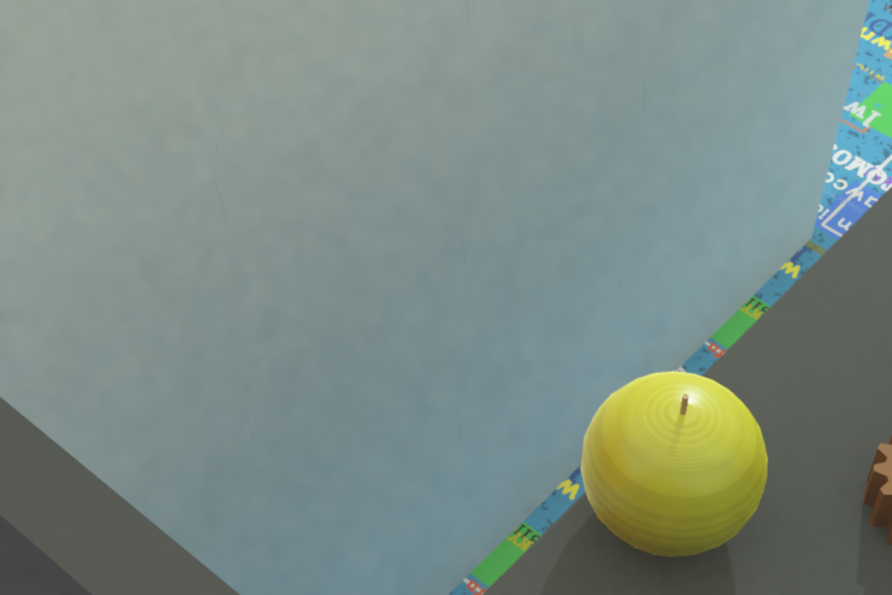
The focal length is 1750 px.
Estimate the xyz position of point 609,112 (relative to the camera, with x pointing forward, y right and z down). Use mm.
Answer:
(1399, 131, -147)

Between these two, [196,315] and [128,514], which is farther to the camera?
[196,315]

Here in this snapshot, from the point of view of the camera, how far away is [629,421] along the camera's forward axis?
2.228ft

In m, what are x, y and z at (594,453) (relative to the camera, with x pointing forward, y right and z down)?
(0.687, 0.058, 0.061)

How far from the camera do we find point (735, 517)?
26.70 inches

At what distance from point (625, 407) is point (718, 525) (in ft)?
0.189

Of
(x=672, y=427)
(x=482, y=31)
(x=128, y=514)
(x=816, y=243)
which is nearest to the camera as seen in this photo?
(x=128, y=514)

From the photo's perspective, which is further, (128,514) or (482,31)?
(482,31)

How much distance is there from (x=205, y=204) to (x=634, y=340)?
2.512 feet

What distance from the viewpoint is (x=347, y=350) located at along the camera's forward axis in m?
1.264

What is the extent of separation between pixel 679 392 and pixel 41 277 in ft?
1.343

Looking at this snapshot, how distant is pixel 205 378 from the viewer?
3.718 ft

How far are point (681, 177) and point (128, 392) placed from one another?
67.9 cm

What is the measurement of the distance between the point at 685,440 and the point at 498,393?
0.855m

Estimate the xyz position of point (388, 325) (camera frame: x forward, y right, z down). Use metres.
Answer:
(1.294, -0.042, 0.021)

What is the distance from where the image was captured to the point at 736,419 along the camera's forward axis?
0.681 metres

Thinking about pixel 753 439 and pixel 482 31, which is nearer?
pixel 753 439

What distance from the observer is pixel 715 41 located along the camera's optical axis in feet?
4.885

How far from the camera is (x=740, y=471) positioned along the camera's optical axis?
0.673m

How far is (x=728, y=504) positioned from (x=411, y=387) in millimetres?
720

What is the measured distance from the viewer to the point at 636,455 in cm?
67.1

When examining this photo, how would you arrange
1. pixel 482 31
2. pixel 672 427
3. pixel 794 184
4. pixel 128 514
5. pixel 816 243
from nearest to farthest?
pixel 128 514 → pixel 672 427 → pixel 482 31 → pixel 794 184 → pixel 816 243

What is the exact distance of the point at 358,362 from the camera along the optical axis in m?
1.287
